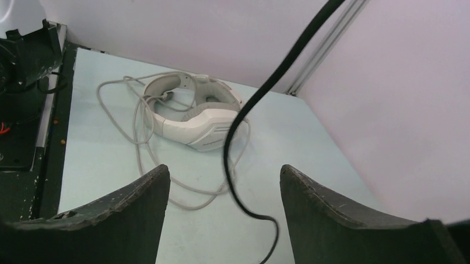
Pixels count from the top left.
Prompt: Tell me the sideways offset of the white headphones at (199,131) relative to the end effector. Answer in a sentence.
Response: That's 4.2 cm to the left.

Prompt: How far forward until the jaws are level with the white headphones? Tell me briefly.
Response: About 20.6 cm.

